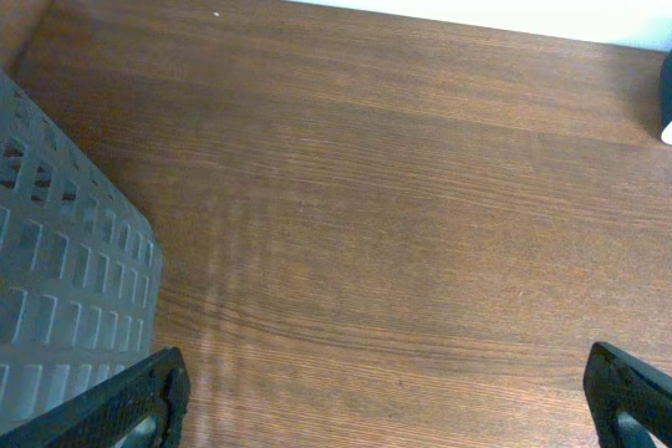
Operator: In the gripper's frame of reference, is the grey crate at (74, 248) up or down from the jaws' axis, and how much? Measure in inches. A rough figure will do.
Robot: down 2 in
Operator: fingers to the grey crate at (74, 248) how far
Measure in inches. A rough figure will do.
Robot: 10 in
